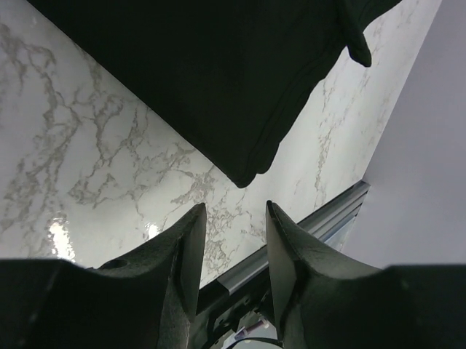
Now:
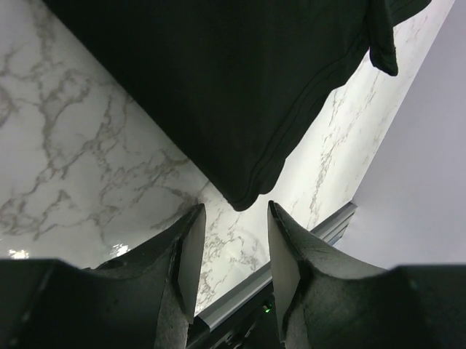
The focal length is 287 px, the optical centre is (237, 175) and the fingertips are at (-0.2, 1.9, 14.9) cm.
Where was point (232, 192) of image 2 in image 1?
[233, 173]
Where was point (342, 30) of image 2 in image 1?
[316, 34]
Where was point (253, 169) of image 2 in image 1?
[249, 153]
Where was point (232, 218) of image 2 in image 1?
[238, 195]
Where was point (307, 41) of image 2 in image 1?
[285, 48]
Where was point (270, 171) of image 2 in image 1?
[265, 155]
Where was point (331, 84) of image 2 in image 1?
[314, 78]
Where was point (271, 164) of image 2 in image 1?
[265, 148]
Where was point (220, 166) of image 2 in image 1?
[220, 152]
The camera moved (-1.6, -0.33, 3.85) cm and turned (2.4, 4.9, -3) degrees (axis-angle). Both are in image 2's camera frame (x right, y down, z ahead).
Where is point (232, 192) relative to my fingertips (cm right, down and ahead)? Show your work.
In image 1: (233, 173)
Lens distortion: small
Without the rotation = (233, 173) rotated by (-2.4, -4.9, 3) degrees = (208, 184)
Disparity in x = 208 - 232 = -24 px
Pixels from centre = 208 - 237 = -29 px
Depth = (focal length · move right - pixels from centre · move ahead) / disparity = (287 · (-1.6) - (-29) · 3.85) / (-24) = (-459.2 - (-111.65)) / (-24) = -347.55 / (-24) = 14.5 cm
Right of the camera = (x - centre x) · depth / focal length = (232 - 237) · 14.5 / 287 = -0.3 cm
Down from the camera = (y - centre y) · depth / focal length = (192 - 175) · 14.5 / 287 = 0.9 cm
Offset = (right, down, depth) - fingertips = (-0.3, 0.9, 14.5) - (-0.2, 1.9, 14.9) = (-0.1, -1.0, -0.4) cm
Would closing now pinch that exact spot? yes
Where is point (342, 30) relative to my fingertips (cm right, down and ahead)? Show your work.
In image 1: (316, 34)
Lens distortion: small
Without the rotation = (316, 34) rotated by (-2.4, -4.9, 3) degrees = (296, 55)
Disparity in x = 296 - 342 = -46 px
Pixels from centre = 296 - 237 = 59 px
Depth = (focal length · move right - pixels from centre · move ahead) / disparity = (287 · (-1.6) - 59 · 3.85) / (-46) = (-459.2 - 227.15) / (-46) = -686.35 / (-46) = 14.9 cm
Right of the camera ≈ 5.6 cm
Down from the camera ≈ -7.7 cm
Offset = (right, down, depth) - fingertips = (5.6, -7.7, 14.9) - (-0.2, 1.9, 14.9) = (5.8, -9.6, 0.0) cm
Would closing now pinch that exact spot? no
